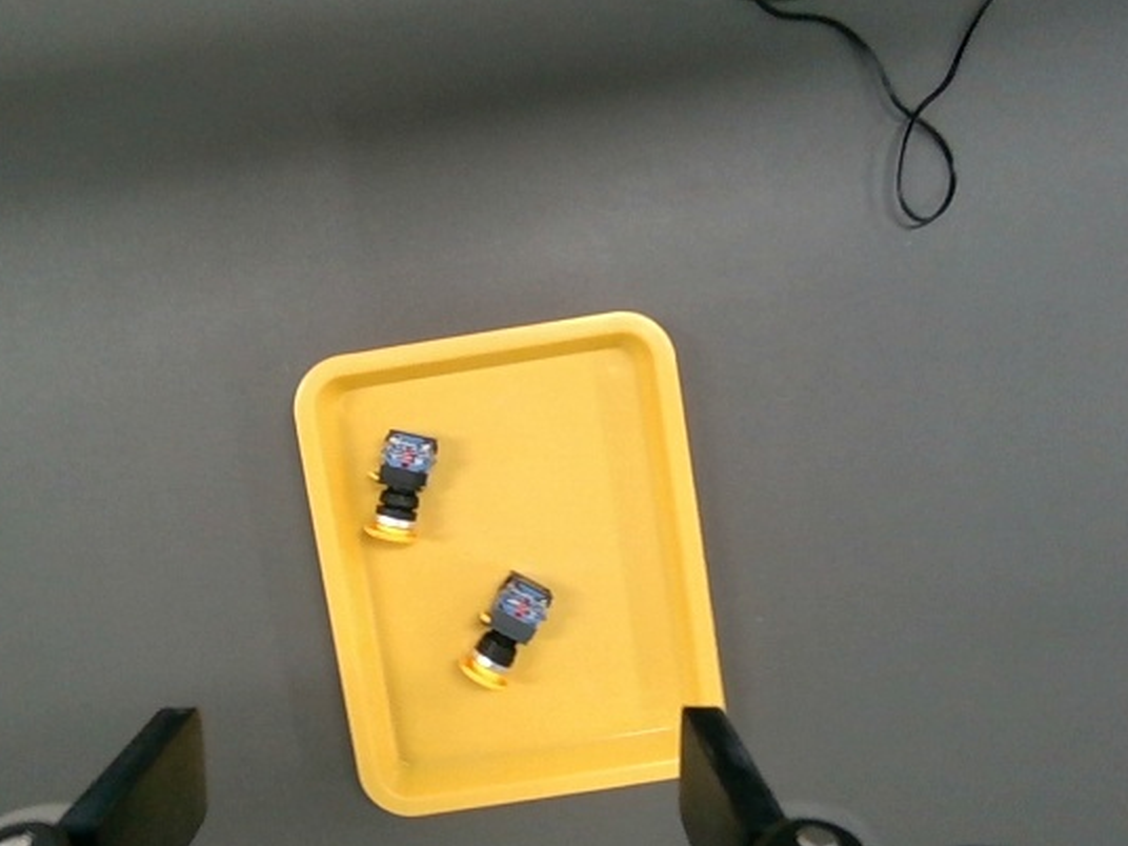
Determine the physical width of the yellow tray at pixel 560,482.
26.5 centimetres
